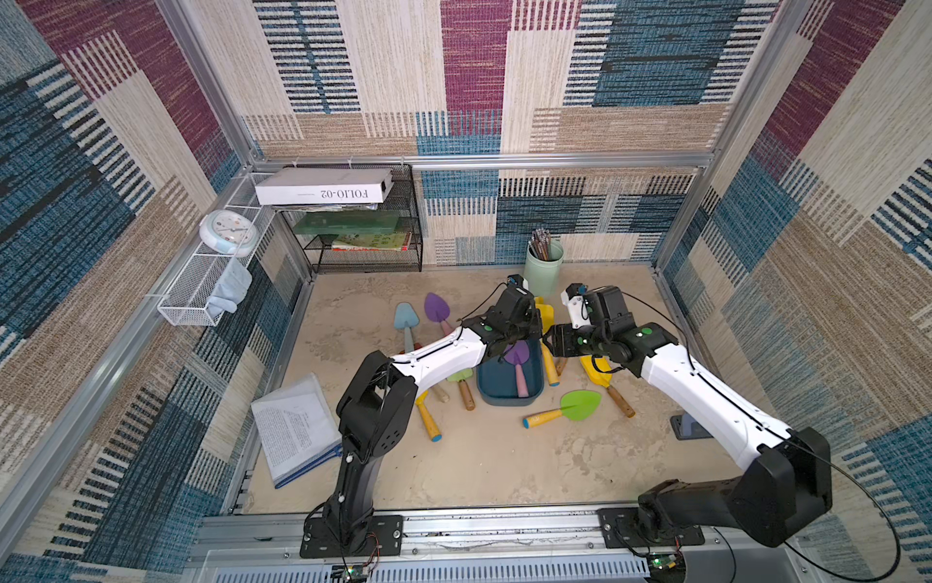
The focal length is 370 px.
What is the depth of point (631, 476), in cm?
82.3
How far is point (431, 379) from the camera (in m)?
0.56
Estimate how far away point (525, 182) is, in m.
1.04
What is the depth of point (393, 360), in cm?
55.1
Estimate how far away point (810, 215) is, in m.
0.71
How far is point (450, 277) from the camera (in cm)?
122.0
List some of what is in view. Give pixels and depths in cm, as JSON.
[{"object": "green book on shelf", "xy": [312, 223], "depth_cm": 100.3}, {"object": "white folio box", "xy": [361, 185], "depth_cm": 79.9}, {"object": "open white book", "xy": [308, 438], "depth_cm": 87.5}, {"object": "colored pencils bundle", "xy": [540, 241], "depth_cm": 105.2}, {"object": "colourful book on shelf", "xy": [393, 241], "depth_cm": 102.6}, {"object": "black wire shelf rack", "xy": [386, 239], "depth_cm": 103.3}]
